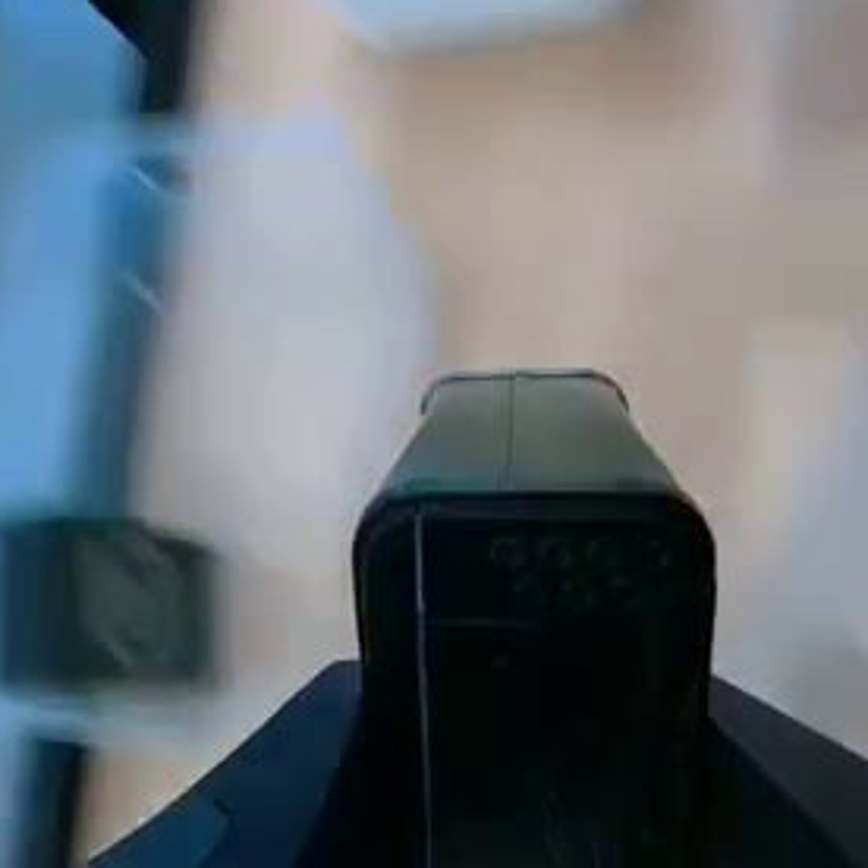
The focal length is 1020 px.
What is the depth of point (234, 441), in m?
0.39
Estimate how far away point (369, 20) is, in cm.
37.9
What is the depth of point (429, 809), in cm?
8.8
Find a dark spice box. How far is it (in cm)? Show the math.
Location: (533, 702)
Edges: (369, 717), (706, 717)
Apparent size = 706 − 369 = 337 px
True size ≈ 2.8 cm
Distance = focal length × true size ÷ apparent size = 1020 × 2.8 ÷ 337 = 8.5 cm
